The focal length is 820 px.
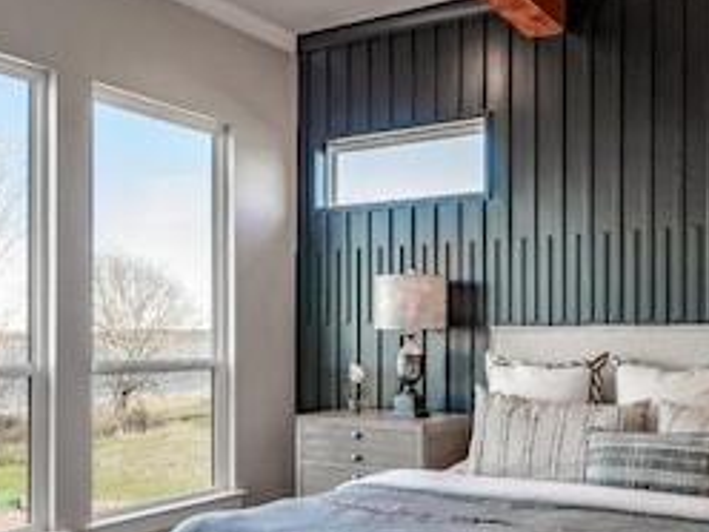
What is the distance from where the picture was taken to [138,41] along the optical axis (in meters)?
4.42

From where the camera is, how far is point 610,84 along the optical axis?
398 centimetres

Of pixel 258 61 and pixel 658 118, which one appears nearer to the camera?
pixel 658 118

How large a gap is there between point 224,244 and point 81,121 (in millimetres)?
1060

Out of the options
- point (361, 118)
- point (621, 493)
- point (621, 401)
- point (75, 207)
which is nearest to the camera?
point (621, 493)

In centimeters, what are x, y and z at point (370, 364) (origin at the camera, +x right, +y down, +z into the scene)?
(12, 59, 483)

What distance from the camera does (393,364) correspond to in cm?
473

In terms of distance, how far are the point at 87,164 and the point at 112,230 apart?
1.16ft

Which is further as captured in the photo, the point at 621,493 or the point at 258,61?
the point at 258,61

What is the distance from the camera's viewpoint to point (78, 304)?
407cm

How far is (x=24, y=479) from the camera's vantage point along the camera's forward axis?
3897 mm

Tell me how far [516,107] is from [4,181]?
8.06ft

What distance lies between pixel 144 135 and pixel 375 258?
140cm

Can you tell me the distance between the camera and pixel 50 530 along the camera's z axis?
389cm

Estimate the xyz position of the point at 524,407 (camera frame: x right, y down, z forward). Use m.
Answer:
(0.70, 0.58, 3.23)

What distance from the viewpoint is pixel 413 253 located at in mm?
4693

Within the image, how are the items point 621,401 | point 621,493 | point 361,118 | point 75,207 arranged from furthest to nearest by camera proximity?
1. point 361,118
2. point 75,207
3. point 621,401
4. point 621,493

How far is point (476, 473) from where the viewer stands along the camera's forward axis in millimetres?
3218

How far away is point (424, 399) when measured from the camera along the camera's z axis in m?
4.53

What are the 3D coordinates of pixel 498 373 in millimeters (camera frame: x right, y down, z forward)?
(717, 528, 3895)

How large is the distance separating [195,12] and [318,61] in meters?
0.81

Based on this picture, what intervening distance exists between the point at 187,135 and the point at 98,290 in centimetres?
106

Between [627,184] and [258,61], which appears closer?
[627,184]
